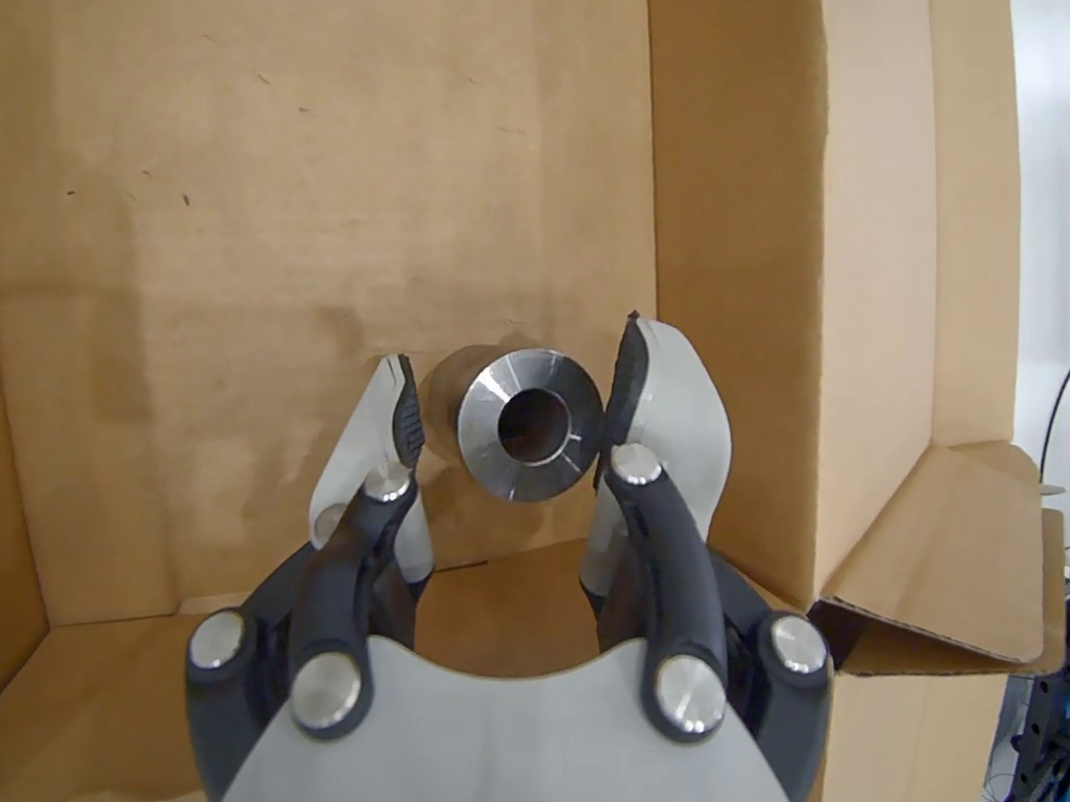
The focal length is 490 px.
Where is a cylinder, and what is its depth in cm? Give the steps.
Position in the image: (480, 420)
Opposite edges: (510, 500), (516, 349)
Apparent size = sqrt((516 - 510)^2 + (500 - 349)^2) = 151 px
True size ≈ 3.6 cm
Distance from the camera = focal length * true size / apparent size = 490 * 3.6 / 151 = 11.7 cm
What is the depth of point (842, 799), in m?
0.162
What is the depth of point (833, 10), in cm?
12.2
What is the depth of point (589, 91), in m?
0.167
